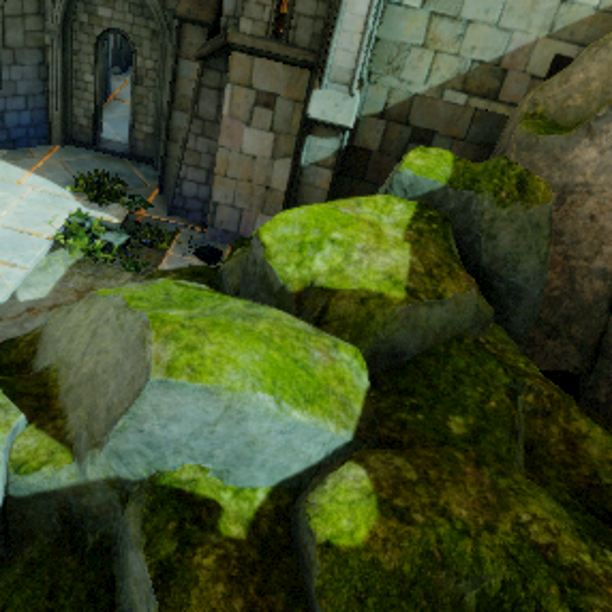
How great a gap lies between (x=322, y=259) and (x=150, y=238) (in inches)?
296

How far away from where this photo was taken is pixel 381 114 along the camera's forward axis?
12.5m

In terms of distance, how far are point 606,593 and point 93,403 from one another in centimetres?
433

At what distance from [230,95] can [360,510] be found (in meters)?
9.48

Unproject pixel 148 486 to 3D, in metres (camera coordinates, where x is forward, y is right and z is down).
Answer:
(5.50, -1.28, 1.46)

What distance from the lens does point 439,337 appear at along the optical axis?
7.64m

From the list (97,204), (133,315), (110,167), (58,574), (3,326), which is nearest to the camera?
(58,574)

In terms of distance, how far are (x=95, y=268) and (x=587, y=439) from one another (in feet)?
31.3

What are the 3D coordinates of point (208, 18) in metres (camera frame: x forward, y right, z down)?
(13.43, -1.95, -5.68)

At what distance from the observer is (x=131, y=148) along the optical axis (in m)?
16.3

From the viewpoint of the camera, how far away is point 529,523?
5.49 metres

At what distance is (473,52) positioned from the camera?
11666 mm

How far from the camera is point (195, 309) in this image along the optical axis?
656 centimetres

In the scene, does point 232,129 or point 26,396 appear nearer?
point 26,396

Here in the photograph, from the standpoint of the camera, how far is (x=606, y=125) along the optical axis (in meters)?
9.28

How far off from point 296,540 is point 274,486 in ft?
1.94

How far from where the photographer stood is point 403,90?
40.0ft

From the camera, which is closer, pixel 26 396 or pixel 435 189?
pixel 26 396

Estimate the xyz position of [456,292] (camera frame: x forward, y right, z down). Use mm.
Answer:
(7686, 1661, -157)

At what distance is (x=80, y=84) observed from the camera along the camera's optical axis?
1556 centimetres

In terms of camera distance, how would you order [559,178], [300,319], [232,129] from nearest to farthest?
[300,319]
[559,178]
[232,129]

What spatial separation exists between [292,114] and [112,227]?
461cm
